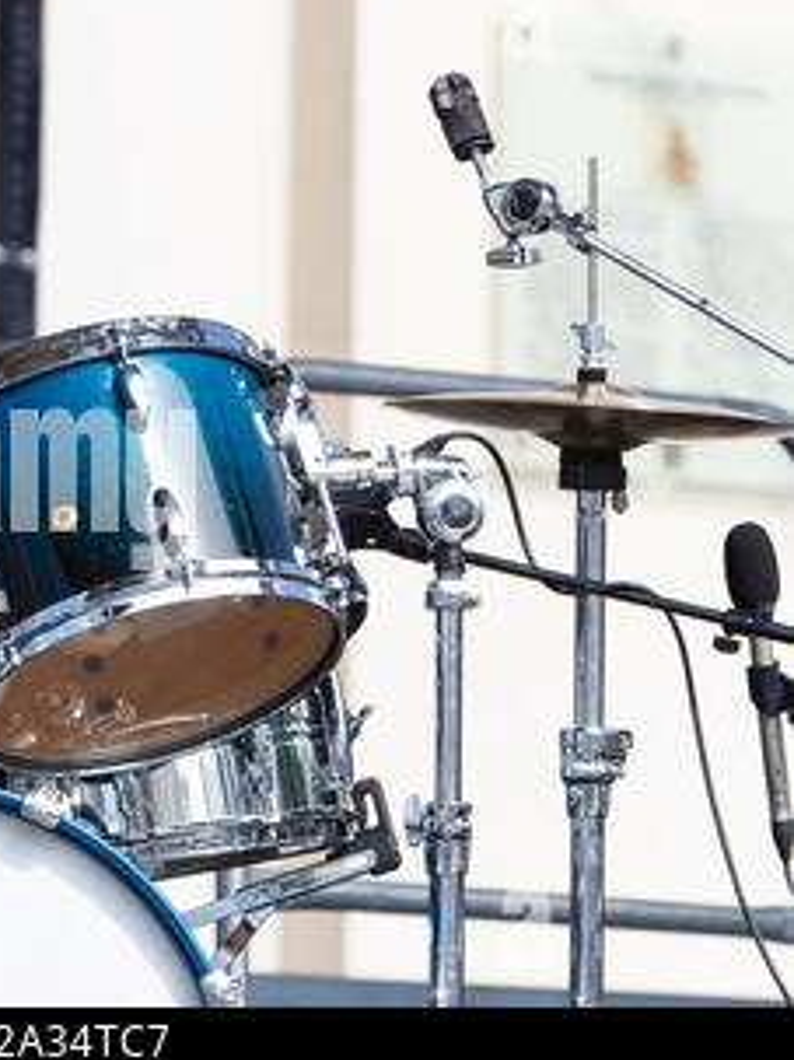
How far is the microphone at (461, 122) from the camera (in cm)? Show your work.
Edge pixels: (443, 73), (477, 158)
Real span parallel to the image plane ~ 9.8 cm
Span in the image = sqrt((477 - 443)**2 + (158 - 73)**2) = 92 px
Focal length ~ 5480 px
Distance = focal length * real span / span in the image = 5480 * 9.8 / 92 = 583.7 cm
